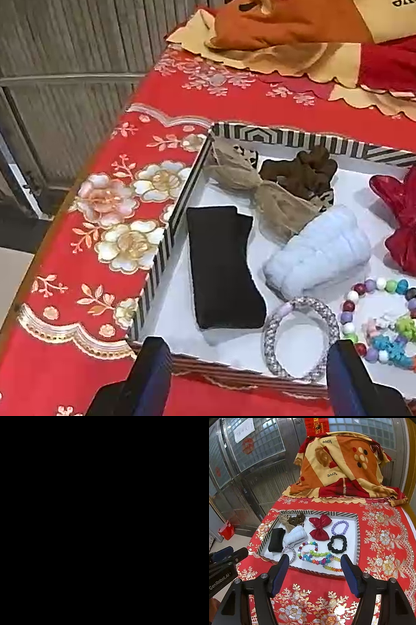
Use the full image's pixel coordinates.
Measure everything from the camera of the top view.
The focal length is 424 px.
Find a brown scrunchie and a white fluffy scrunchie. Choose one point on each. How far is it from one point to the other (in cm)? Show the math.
Brown scrunchie: pixel (300, 173), depth ≈ 36.9 cm
White fluffy scrunchie: pixel (318, 252), depth ≈ 30.4 cm
Offset in the image plane ≈ 7.0 cm
Depth offset = 36.9 − 30.4 = 6.5 cm
Straight-line distance = √(offset in the image plane² + depth offset²) = √(7.0² + 6.5²) = 9.6 cm
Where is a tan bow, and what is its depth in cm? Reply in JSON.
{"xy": [253, 184], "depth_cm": 35.1}
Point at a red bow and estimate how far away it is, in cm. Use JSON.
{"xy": [414, 228], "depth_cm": 33.8}
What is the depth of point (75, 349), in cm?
30.1
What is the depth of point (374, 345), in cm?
29.0
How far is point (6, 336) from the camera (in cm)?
29.3
